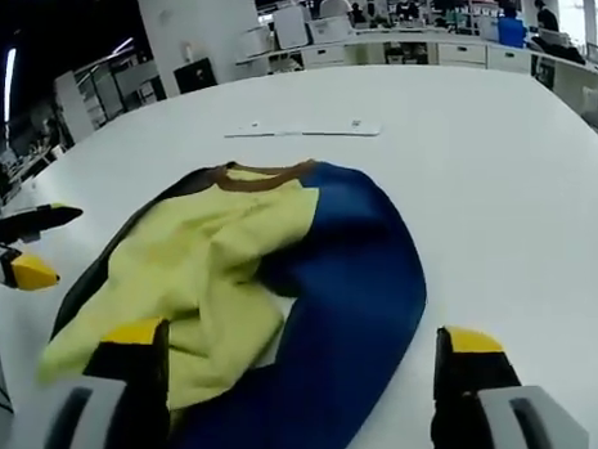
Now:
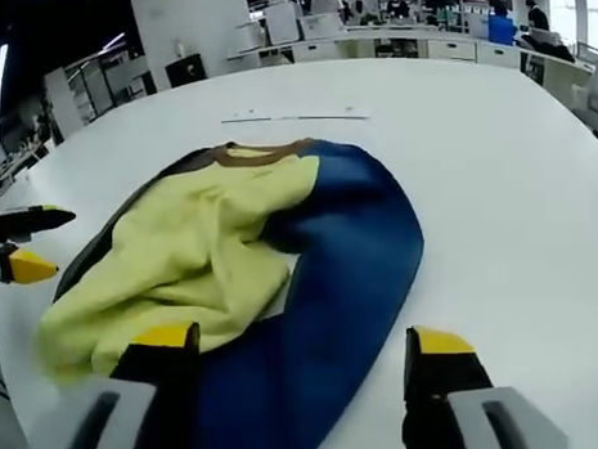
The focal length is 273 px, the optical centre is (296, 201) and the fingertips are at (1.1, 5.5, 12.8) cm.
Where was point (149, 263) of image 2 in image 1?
[143, 299]
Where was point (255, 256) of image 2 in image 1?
[247, 301]
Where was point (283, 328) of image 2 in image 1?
[274, 382]
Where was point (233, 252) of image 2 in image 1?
[224, 298]
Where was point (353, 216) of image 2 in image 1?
[353, 255]
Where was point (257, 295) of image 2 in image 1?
[248, 345]
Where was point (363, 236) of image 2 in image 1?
[363, 278]
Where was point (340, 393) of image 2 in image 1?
out of view
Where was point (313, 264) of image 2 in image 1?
[308, 310]
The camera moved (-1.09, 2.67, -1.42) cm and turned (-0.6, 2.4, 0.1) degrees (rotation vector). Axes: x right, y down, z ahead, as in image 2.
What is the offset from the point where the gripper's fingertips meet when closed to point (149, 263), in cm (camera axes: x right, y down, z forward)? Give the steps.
In image 1: (143, 299)
Lens distortion: too large to triangulate
Estimated depth ~ 17.9 cm
Right of the camera ~ -11.0 cm
Down from the camera ~ 4.6 cm
From the fingertips = (right, down, depth) - fingertips = (-11.0, 4.6, 17.9) - (1.1, 5.5, 12.8) = (-12.1, -0.9, 5.1) cm
Is that point where the fingertips would close? no
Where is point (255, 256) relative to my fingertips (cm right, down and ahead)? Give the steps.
In image 1: (247, 301)
Lens distortion: too large to triangulate
Estimated depth ~ 18.3 cm
Right of the camera = (x - centre x) * depth / focal length = (255 - 296) * 18.3 / 273 = -2.7 cm
Down from the camera = (y - centre y) * depth / focal length = (256 - 201) * 18.3 / 273 = 3.7 cm
From the fingertips = (right, down, depth) - fingertips = (-2.7, 3.7, 18.3) - (1.1, 5.5, 12.8) = (-3.8, -1.8, 5.5) cm
Is that point where the fingertips would close? no
